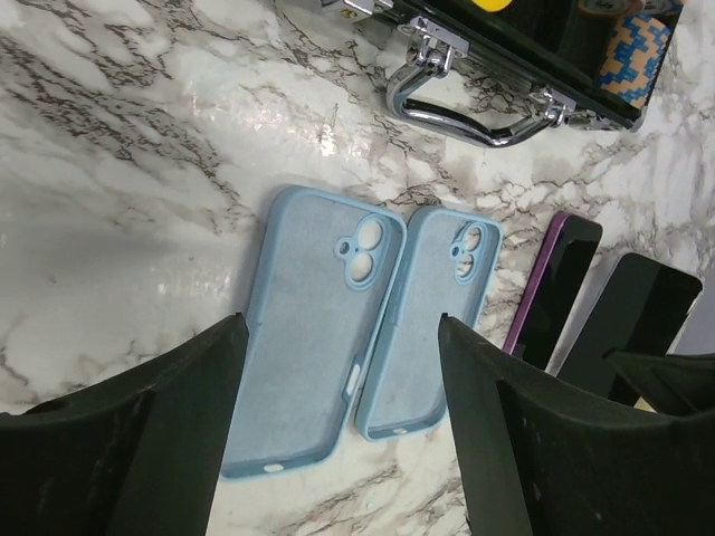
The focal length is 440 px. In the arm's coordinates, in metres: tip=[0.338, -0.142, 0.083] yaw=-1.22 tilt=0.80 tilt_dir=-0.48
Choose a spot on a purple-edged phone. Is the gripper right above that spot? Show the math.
Purple-edged phone: at (572, 239)
Spot straight below the gripper: (259, 272)
Gap right in the image ≈ 0.253 m
Gap up in the image ≈ -0.028 m, ignoring height (the point only appears above the landing spot because of the viewpoint)
Image right, in the arm's axes = (cos(yaw), sin(yaw)) = (cos(-1.22), sin(-1.22)) = (0.344, -0.939)
Image up, in the arm's axes = (-sin(yaw), cos(yaw)) = (0.939, 0.344)
Move = gap right × image right + gap up × image up = 0.253 × (0.344, -0.939) + (-0.028) × (0.939, 0.344) = (0.061, -0.247) m
Target = tip + move = (0.338, -0.142) + (0.061, -0.247) = (0.399, -0.389) m
Length of the move = √(0.061² + (-0.247)²) = 0.254 m
Lined up (within 0.02 m)? 0.254 ≥ 0.02, so no
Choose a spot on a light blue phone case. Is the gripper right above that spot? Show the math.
Light blue phone case: at (453, 248)
Spot straight below the gripper: (259, 272)
Gap right in the image ≈ 0.125 m
Gap up in the image ≈ -0.012 m, ignoring height (the point only appears above the landing spot because of the viewpoint)
Image right, in the arm's axes = (cos(yaw), sin(yaw)) = (cos(-1.22), sin(-1.22)) = (0.344, -0.939)
Image up, in the arm's axes = (-sin(yaw), cos(yaw)) = (0.939, 0.344)
Move = gap right × image right + gap up × image up = 0.125 × (0.344, -0.939) + (-0.012) × (0.939, 0.344) = (0.032, -0.122) m
Target = tip + move = (0.338, -0.142) + (0.032, -0.122) = (0.370, -0.264) m
Length of the move = √(0.032² + (-0.122)²) = 0.126 m
Lined up (within 0.02 m)? 0.126 ≥ 0.02, so no
